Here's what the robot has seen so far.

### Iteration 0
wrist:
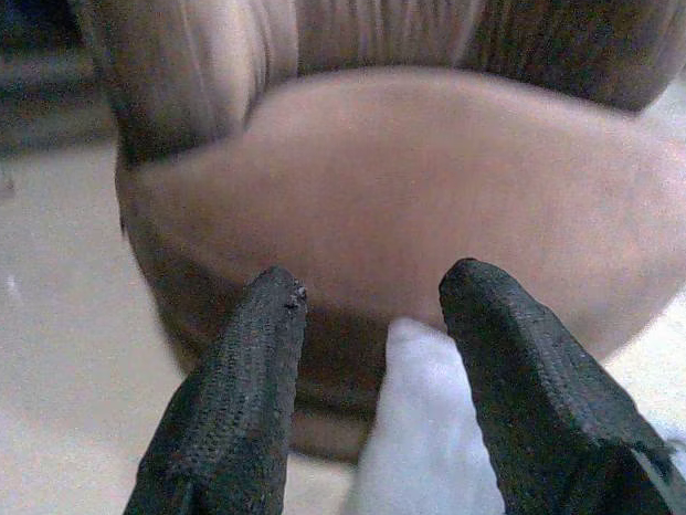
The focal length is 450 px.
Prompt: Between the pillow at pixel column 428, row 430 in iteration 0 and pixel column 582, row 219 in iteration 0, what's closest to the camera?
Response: The pillow at pixel column 428, row 430 in iteration 0.

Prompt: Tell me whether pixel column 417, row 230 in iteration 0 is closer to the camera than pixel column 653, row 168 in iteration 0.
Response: Yes.


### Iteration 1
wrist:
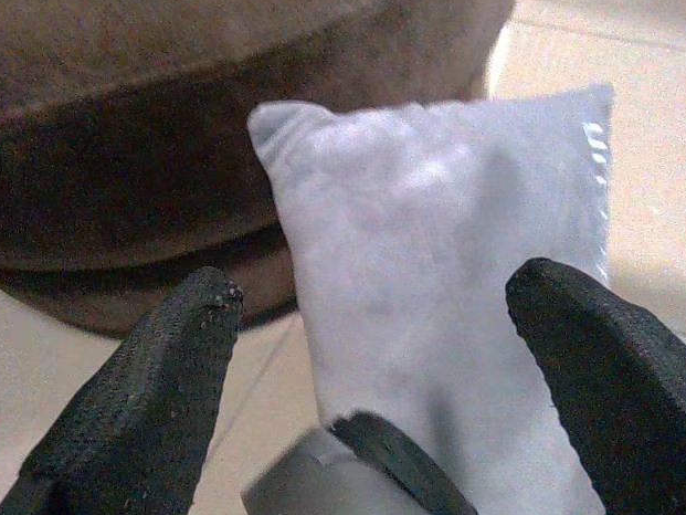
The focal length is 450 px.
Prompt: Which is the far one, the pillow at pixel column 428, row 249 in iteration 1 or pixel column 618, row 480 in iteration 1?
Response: The pillow at pixel column 428, row 249 in iteration 1.

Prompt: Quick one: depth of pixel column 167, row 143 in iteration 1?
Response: 27.2 cm.

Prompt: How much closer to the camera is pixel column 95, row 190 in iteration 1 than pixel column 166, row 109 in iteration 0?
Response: 15.3 cm.

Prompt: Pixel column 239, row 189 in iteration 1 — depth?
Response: 32.6 cm.

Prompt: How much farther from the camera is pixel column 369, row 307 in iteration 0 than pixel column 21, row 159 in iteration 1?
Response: 12.9 cm.

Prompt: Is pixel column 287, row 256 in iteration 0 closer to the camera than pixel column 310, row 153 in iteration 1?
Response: No.

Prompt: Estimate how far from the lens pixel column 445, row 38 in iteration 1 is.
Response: 35.6 cm.

